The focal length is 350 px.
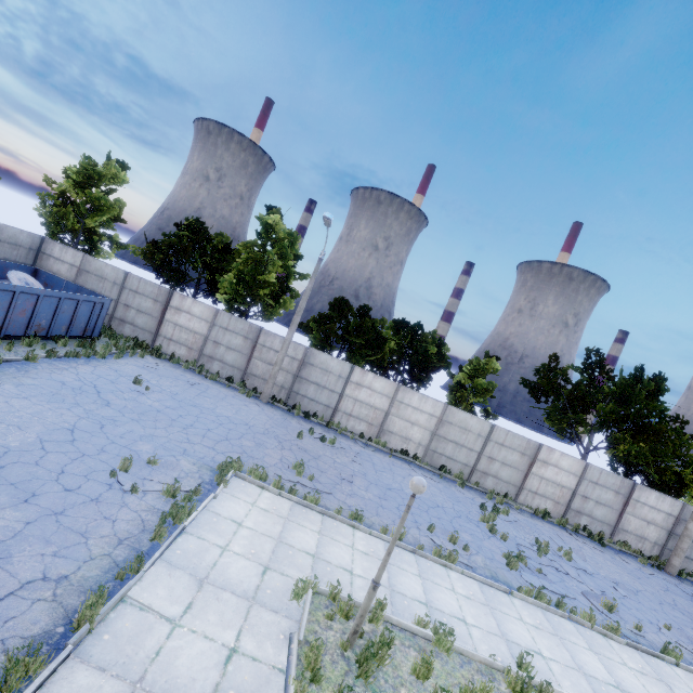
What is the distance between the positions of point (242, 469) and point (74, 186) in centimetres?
2287

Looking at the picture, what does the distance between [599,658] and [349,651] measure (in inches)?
300

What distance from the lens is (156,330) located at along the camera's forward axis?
20625mm

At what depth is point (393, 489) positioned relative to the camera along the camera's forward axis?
1464cm

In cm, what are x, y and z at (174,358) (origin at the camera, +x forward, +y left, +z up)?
(1958, 970, -70)

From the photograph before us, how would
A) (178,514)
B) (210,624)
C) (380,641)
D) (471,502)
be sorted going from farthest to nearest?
(471,502) > (178,514) > (380,641) > (210,624)

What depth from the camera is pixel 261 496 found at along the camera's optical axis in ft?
33.5

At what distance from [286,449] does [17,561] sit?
9.11 meters

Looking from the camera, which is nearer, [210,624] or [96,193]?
[210,624]

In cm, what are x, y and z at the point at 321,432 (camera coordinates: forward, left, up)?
(1788, 131, -444)

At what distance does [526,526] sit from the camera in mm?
16516

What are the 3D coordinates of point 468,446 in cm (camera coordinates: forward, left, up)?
(2005, -705, -579)

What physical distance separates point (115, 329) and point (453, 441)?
2110cm

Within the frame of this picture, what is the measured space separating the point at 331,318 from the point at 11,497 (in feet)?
57.7

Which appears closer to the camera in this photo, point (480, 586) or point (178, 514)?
point (178, 514)

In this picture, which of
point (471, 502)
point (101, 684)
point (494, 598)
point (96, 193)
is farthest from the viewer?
point (96, 193)

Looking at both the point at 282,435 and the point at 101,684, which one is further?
the point at 282,435

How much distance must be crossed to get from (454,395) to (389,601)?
59.4ft

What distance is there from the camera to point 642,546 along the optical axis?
19859 millimetres

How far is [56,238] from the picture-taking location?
72.5ft

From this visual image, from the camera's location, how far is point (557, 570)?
13398 mm

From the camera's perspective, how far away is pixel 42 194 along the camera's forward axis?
20.6m

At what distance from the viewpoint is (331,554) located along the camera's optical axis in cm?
890
